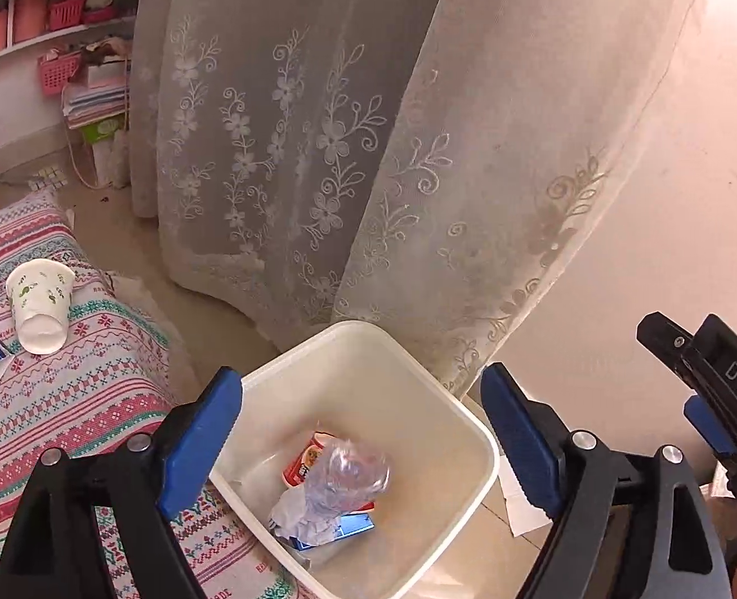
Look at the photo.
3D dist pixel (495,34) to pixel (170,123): 41.8 cm
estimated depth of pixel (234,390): 10.2 cm
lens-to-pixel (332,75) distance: 22.8 cm
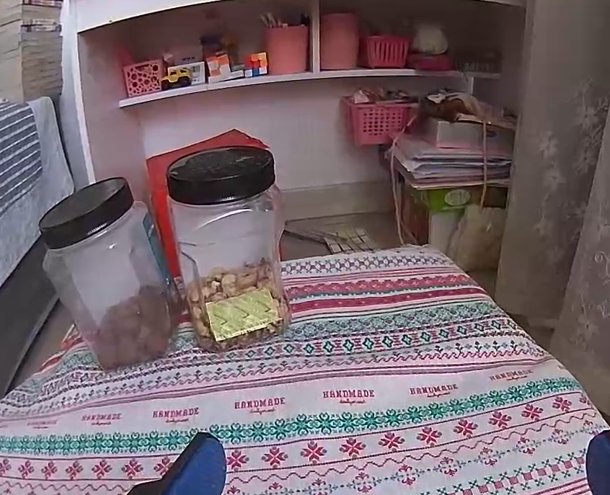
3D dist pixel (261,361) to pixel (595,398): 49.8 cm
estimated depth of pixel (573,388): 31.0 cm
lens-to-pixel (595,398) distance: 52.0 cm
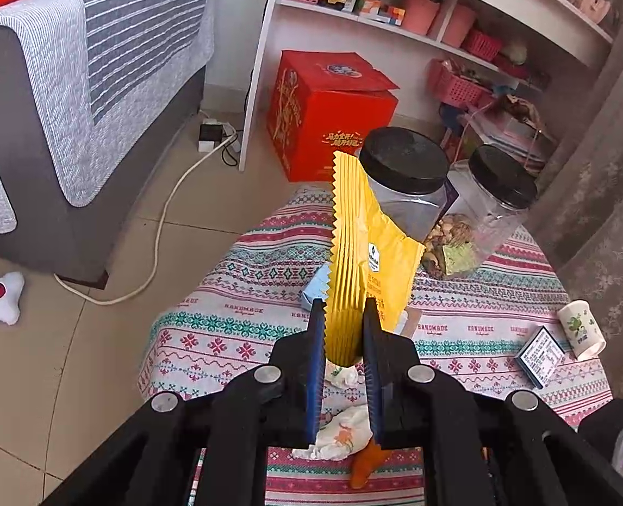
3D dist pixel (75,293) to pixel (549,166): 122.1 cm
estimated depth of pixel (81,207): 43.1 cm
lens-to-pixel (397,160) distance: 30.3 cm
